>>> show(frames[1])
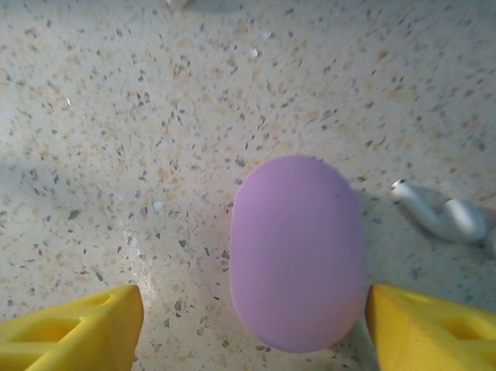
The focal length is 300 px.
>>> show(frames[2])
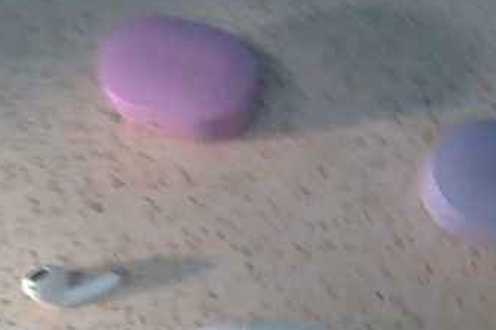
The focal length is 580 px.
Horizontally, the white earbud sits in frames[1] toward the right.
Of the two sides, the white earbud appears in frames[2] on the left.
